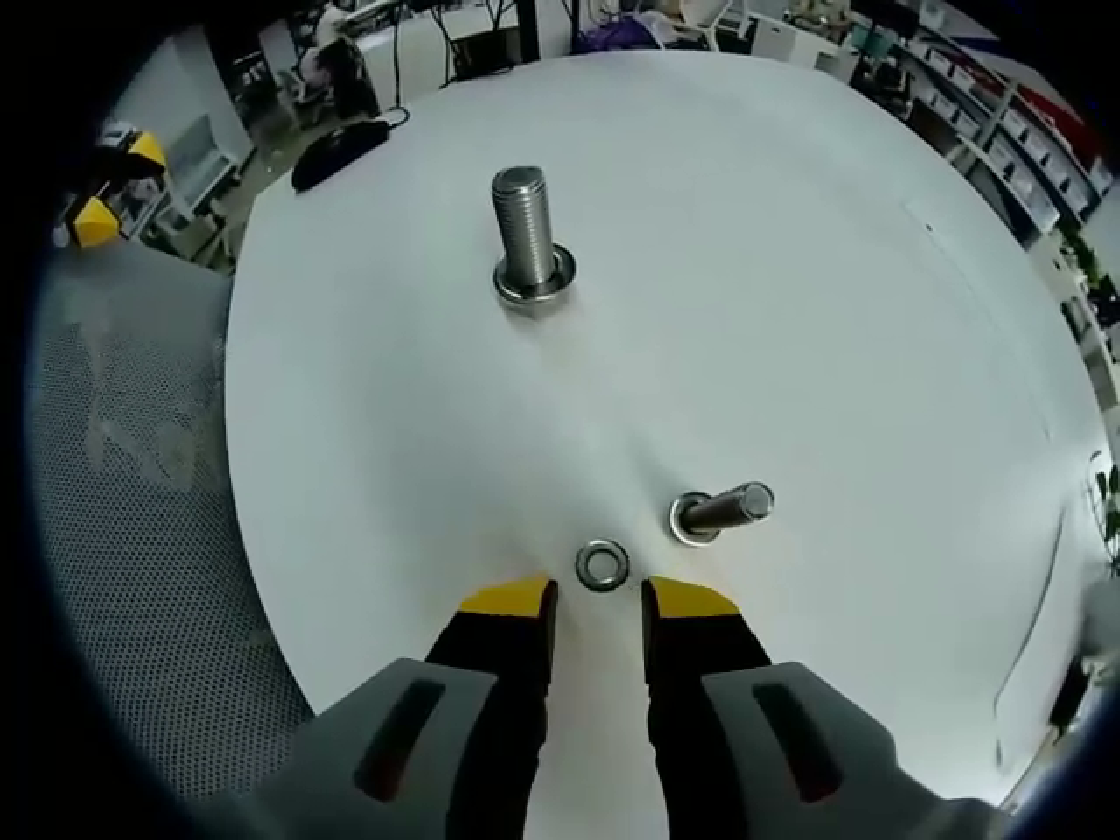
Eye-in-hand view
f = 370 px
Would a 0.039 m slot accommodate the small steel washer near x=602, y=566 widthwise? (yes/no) Yes.
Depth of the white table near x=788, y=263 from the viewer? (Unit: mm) 176 mm.
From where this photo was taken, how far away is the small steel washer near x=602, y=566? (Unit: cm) 12.5 cm.
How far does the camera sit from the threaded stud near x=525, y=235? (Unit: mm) 124 mm.
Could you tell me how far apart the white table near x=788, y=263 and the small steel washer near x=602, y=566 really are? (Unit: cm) 18.7 cm.
